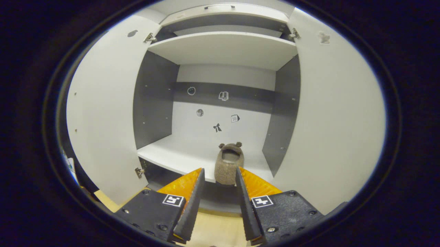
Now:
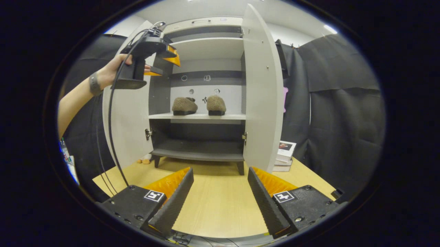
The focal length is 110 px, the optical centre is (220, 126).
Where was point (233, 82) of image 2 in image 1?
[260, 107]
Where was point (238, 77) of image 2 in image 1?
[267, 100]
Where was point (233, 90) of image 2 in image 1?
[257, 119]
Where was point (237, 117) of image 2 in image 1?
hidden
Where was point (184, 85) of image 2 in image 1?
[190, 101]
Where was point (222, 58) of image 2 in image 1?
[251, 67]
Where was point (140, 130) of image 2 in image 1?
[128, 171]
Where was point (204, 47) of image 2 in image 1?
[222, 48]
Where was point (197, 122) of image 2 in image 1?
hidden
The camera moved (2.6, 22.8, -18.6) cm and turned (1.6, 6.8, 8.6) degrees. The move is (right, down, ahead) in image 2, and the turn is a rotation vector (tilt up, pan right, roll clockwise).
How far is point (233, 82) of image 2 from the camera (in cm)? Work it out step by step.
Match in image 1: (260, 107)
Lens distortion: too large to triangulate
Depth ≈ 67.3 cm
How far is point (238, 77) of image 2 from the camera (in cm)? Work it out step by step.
Match in image 1: (267, 100)
Lens distortion: too large to triangulate
Depth ≈ 66.2 cm
